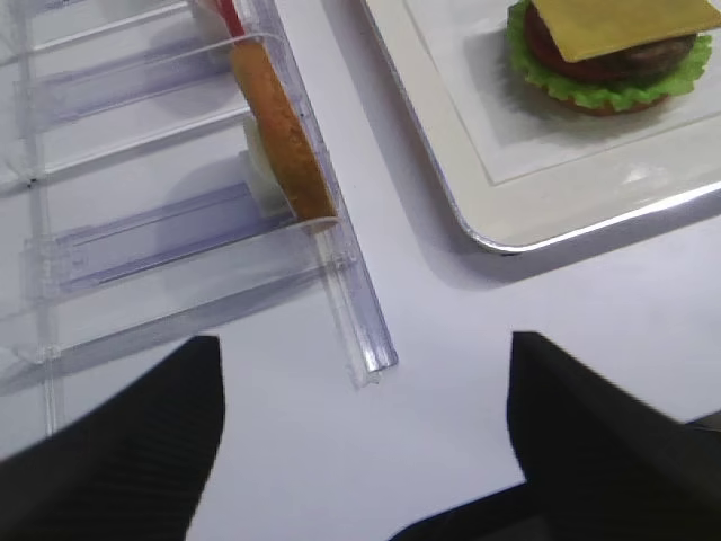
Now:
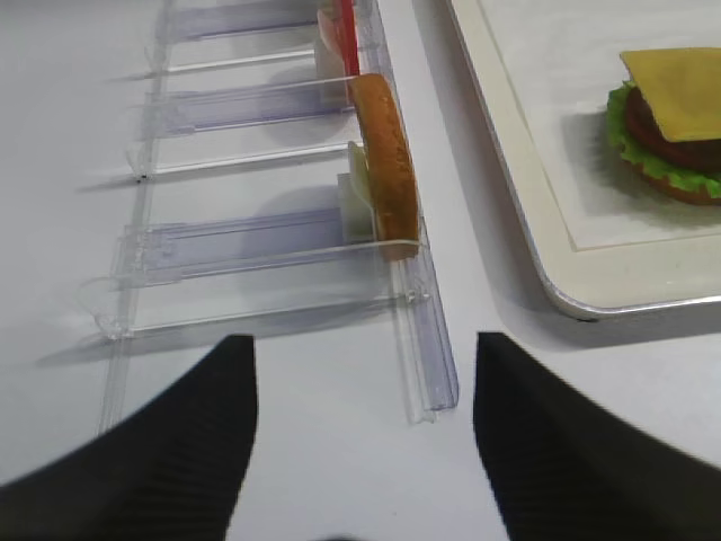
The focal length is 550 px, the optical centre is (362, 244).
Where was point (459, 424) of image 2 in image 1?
[403, 381]
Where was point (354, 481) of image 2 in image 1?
[312, 456]
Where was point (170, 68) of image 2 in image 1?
[35, 46]
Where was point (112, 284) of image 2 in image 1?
[25, 306]
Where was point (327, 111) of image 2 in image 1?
[219, 71]
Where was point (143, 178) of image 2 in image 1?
[33, 182]
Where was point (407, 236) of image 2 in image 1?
[322, 214]
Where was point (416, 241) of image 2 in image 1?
[333, 217]
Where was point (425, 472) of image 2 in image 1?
[377, 434]
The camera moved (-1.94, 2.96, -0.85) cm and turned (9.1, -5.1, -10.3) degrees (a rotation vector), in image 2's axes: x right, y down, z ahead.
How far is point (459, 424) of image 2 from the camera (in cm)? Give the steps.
Same point in image 1: (403, 381)
Lens distortion: small
With the camera's turn undone = (403, 381) rotated by (-9.1, 5.1, 10.3) degrees = (421, 490)
Disparity in y = 490 − 424 = 66 px
Pixels from centre = 490 − 244 = 246 px
Depth = (focal length × move down − pixels from centre × move ahead) ÷ disparity = (550 × 2.96 − 246 × (-0.85)) ÷ 66 = (1628 − (-209.1)) ÷ 66 = 1837.1 ÷ 66 = 27.8 cm
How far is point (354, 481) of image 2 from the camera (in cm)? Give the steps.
Same point in image 1: (312, 456)
Lens distortion: small
With the camera's turn undone = (312, 456) rotated by (-9.1, 5.1, 10.3) degrees = (311, 552)
Disparity in y = 552 − 481 = 71 px
Pixels from centre = 552 − 244 = 308 px
Depth = (focal length × move down − pixels from centre × move ahead) ÷ disparity = (550 × 2.96 − 308 × (-0.85)) ÷ 71 = (1628 − (-261.8)) ÷ 71 = 1889.8 ÷ 71 = 26.6 cm
